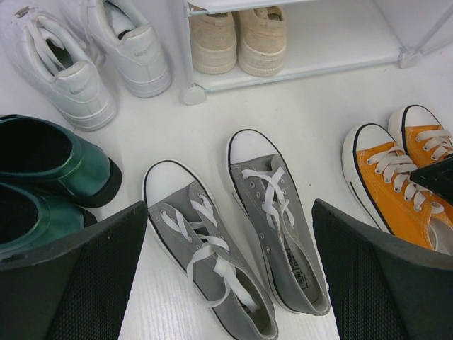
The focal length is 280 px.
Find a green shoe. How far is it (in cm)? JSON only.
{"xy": [43, 156], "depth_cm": 35.9}
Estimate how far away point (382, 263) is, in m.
0.08
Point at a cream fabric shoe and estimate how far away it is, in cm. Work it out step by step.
Pixel: (263, 25)
Opposite edges: (241, 41), (286, 41)
Span in pixels = 286 - 241 = 45 px
Real span ≈ 7.1 cm
Depth = focal length * real span / span in pixels = 280 * 7.1 / 45 = 44.2 cm
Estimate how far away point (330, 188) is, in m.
0.41
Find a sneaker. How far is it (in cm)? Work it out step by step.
Pixel: (117, 26)
Opposite edges: (104, 51), (143, 16)
Span in pixels = sqrt((143 - 104)^2 + (51 - 16)^2) = 52 px
Real span ≈ 7.8 cm
Depth = focal length * real span / span in pixels = 280 * 7.8 / 52 = 42.0 cm
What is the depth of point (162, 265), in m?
0.36
